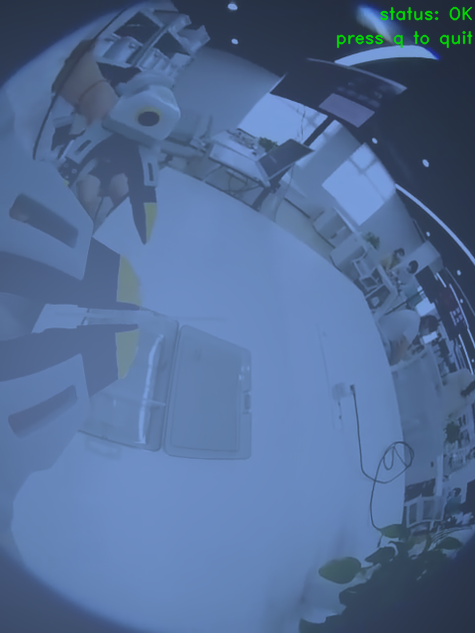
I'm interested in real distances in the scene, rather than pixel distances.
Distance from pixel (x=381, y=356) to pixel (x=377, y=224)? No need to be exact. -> 5501 mm
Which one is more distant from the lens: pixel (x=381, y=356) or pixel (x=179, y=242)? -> Pixel (x=381, y=356)
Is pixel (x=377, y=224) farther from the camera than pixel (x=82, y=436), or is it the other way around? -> Pixel (x=377, y=224)
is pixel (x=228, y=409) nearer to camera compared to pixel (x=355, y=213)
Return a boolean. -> True
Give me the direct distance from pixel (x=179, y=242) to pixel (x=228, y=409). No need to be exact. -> 336 mm
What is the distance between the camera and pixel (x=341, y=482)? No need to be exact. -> 310 mm
